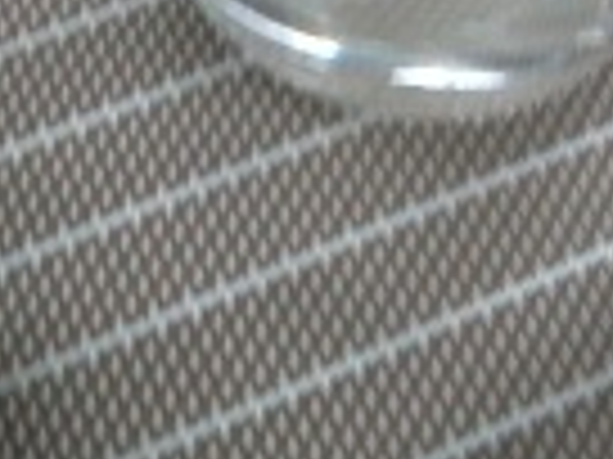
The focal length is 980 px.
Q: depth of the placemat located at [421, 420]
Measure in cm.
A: Roughly 10.7 centimetres
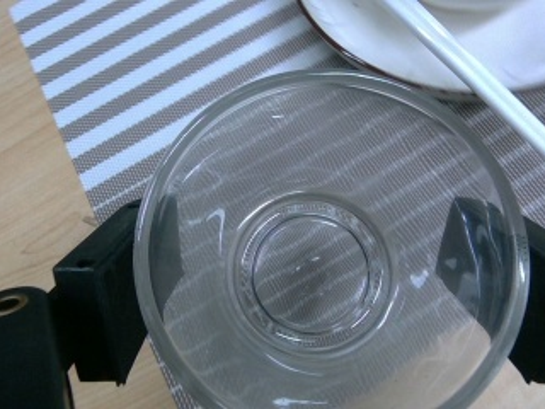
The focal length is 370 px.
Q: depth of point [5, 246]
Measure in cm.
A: Roughly 20.3 centimetres
